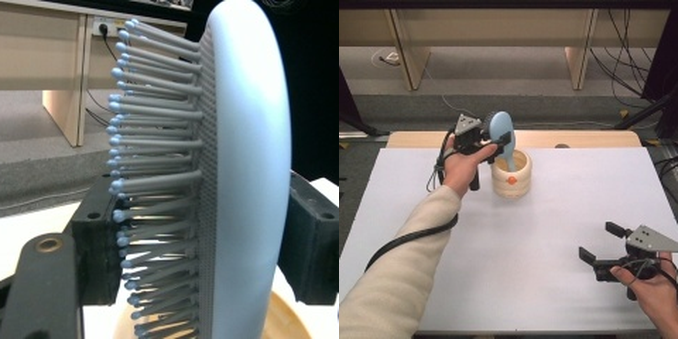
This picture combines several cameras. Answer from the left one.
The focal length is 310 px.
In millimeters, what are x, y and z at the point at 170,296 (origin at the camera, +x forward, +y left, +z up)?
(86, 0, -36)

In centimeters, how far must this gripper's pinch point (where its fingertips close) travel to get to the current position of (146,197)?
3.2

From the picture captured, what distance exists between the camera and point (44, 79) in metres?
1.425

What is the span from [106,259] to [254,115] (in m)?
0.051

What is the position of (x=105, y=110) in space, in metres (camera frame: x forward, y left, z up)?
(2.117, 0.444, 0.405)

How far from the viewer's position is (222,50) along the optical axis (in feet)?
0.231

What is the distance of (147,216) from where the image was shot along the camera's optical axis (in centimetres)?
8.7

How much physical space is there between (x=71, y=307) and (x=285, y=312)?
13.8 cm

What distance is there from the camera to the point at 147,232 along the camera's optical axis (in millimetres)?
84

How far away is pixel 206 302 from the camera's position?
0.079m

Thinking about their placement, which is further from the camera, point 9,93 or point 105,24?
point 9,93

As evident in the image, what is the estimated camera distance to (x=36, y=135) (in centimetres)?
171.4

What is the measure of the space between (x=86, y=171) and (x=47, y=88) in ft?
1.437

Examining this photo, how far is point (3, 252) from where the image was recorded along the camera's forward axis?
28.6cm

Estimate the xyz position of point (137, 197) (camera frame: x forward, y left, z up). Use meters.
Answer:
(0.086, 0.009, -0.008)

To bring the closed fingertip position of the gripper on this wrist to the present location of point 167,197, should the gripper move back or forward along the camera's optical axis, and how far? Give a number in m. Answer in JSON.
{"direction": "back", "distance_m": 0.028}

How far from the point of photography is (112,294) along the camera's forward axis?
0.083 metres

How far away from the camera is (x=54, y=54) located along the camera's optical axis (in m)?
1.385

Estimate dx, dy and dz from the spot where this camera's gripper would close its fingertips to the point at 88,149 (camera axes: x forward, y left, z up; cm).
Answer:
(159.4, 46.2, 12.2)

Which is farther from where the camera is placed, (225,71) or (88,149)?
(88,149)

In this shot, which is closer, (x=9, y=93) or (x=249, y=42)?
(x=249, y=42)

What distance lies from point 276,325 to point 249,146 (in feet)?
0.446

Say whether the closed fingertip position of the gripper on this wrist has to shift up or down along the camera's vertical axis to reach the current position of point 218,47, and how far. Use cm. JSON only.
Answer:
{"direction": "up", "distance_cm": 3.6}

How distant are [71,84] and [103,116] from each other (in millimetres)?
537

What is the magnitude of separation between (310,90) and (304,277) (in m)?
1.153

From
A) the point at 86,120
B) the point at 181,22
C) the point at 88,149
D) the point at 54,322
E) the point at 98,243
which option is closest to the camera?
the point at 54,322

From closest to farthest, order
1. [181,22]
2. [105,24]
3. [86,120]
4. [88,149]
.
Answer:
[181,22] < [105,24] < [88,149] < [86,120]
